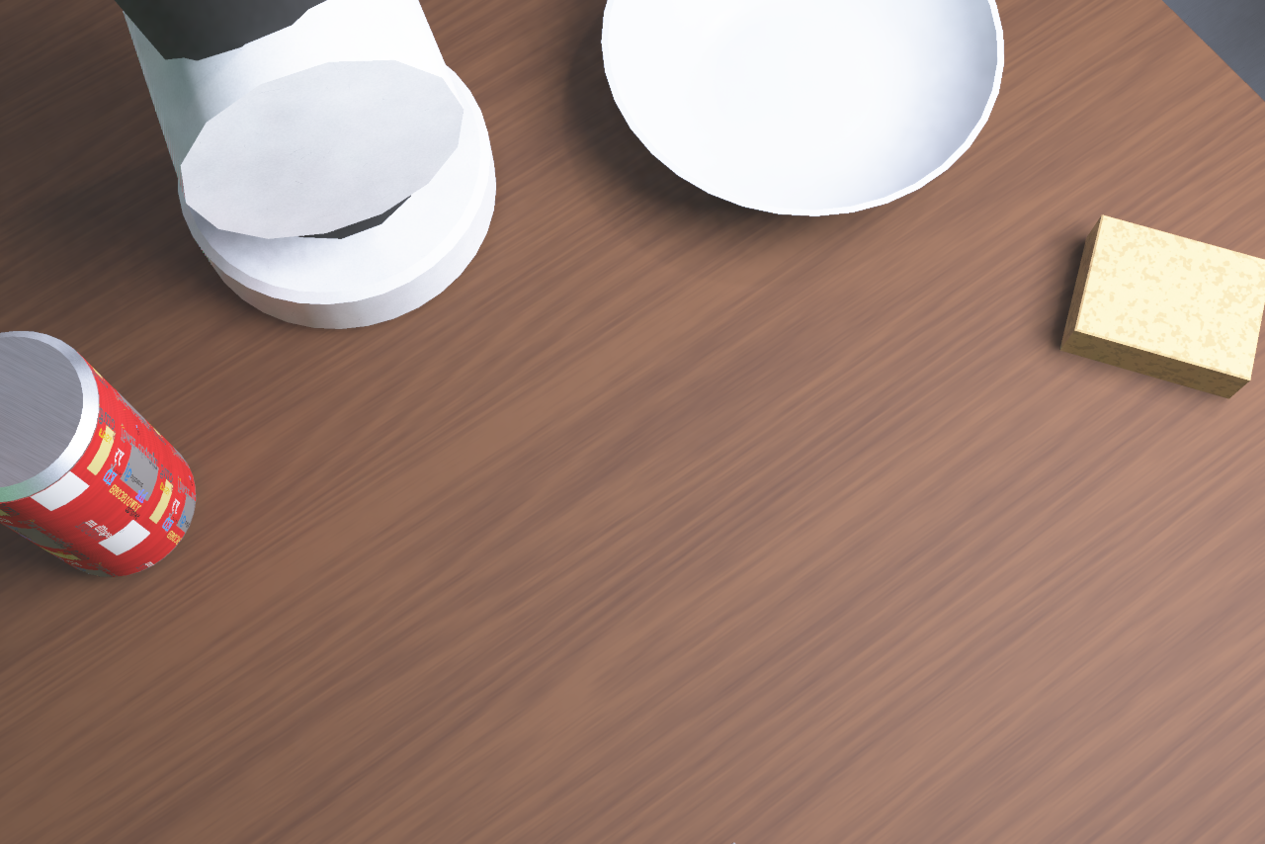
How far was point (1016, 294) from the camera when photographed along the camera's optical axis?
63.2 centimetres

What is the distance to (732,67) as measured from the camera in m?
0.670

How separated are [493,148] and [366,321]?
0.110 metres

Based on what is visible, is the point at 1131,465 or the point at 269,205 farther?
the point at 1131,465

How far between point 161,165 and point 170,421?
134 mm

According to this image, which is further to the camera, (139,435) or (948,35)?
(948,35)

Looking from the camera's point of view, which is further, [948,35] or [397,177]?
[948,35]

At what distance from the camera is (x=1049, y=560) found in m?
0.589

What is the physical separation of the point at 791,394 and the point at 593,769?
188 mm

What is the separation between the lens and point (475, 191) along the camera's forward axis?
61.4 centimetres

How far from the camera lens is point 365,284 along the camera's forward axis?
0.597 metres

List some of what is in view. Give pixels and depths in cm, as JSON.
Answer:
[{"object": "can", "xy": [84, 464], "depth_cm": 48.8}, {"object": "bowl", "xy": [804, 94], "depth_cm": 66.5}]

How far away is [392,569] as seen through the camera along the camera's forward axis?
23.21 inches

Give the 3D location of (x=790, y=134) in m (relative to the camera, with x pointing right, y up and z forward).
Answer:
(0.076, 0.139, 0.657)

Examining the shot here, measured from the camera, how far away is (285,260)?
1.974 feet

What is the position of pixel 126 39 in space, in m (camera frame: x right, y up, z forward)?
(-0.255, 0.193, 0.683)

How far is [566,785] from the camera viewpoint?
558 mm

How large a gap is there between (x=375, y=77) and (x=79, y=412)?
0.160m
